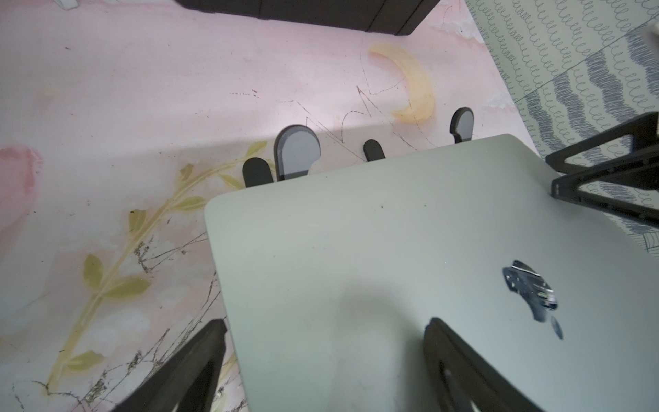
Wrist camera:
Can you tell how far the point at (417,283) is from the camera? 118 mm
Find the depth of the lid near (356,250). 119 mm
What's the camera's distance to the point at (543,22)? 526 mm
Which has the lower depth value, the point at (333,398) or the point at (96,93)? the point at (333,398)
which is nearer, the point at (470,318) or the point at (551,59) the point at (470,318)
How far into the scene is the point at (588,272), counting from the camera? 158 mm
